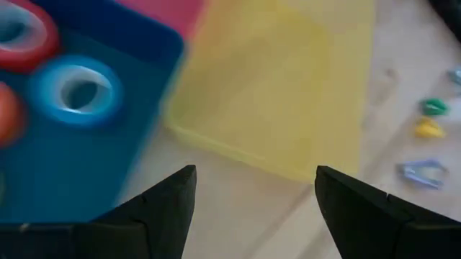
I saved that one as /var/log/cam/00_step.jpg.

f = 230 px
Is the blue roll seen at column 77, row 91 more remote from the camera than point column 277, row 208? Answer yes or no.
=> No
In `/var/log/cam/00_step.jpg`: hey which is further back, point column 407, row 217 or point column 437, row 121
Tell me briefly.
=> Probably point column 437, row 121.
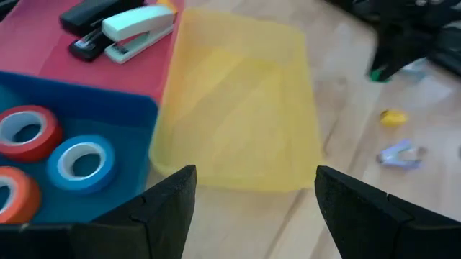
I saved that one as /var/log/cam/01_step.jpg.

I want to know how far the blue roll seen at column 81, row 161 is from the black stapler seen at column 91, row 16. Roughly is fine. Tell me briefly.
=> That's roughly 19cm.
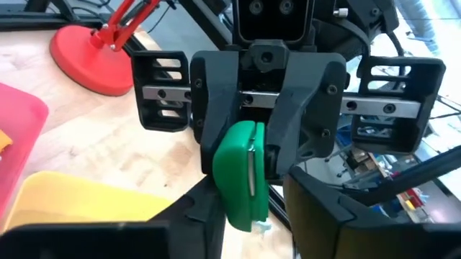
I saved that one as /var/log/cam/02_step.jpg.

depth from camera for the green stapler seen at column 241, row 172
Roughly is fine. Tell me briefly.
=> I'd estimate 7cm.
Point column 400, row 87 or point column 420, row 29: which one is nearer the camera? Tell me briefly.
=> The nearer one is point column 400, row 87.
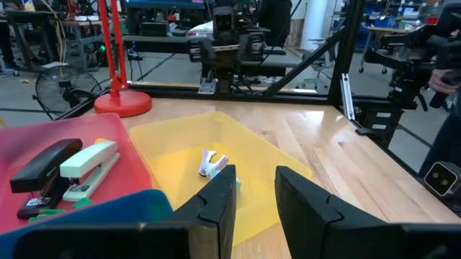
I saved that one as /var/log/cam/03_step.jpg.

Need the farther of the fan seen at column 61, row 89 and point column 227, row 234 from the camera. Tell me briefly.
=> The fan seen at column 61, row 89.
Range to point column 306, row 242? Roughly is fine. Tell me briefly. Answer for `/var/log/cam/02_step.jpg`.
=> About 8cm from the camera.
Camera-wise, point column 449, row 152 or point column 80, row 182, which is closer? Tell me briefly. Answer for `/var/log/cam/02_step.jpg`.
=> Point column 80, row 182 is nearer the lens.
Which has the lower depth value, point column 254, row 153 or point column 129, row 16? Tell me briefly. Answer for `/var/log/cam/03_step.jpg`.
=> Point column 254, row 153, it seems.
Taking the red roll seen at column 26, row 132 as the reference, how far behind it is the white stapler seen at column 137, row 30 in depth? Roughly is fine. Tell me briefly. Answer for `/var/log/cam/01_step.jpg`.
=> Close to 6cm.
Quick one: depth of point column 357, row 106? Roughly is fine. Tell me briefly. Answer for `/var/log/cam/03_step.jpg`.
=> The depth is 77cm.
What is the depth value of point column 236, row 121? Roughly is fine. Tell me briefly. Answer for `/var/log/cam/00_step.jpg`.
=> Roughly 27cm.
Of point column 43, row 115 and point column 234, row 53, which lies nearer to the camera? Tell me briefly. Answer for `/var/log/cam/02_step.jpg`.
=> Pretty sure it's point column 234, row 53.
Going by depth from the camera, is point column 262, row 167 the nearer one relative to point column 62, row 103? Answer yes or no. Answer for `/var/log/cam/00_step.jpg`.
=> No
